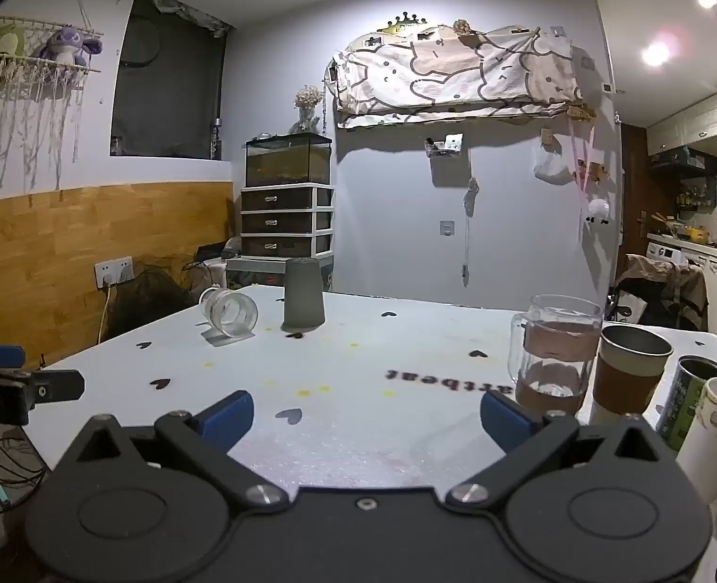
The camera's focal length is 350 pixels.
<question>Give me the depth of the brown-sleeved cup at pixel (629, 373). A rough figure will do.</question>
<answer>242 millimeters.</answer>
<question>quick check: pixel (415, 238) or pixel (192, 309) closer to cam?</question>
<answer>The nearer one is pixel (192, 309).</answer>
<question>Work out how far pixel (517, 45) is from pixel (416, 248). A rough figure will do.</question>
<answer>It comes to 923 millimeters.</answer>
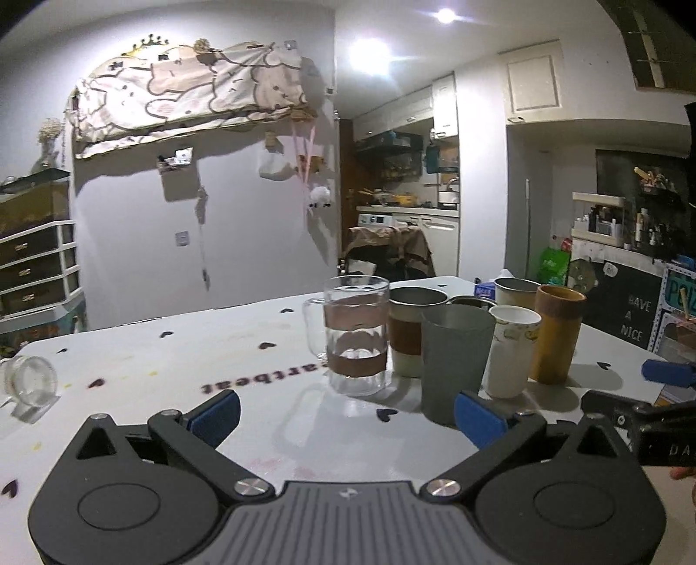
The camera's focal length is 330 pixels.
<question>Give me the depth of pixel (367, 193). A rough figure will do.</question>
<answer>3360 millimeters.</answer>
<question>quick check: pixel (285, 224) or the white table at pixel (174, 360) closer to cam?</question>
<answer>The nearer one is the white table at pixel (174, 360).</answer>
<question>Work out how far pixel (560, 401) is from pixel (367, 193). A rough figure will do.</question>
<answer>It comes to 3358 millimeters.</answer>
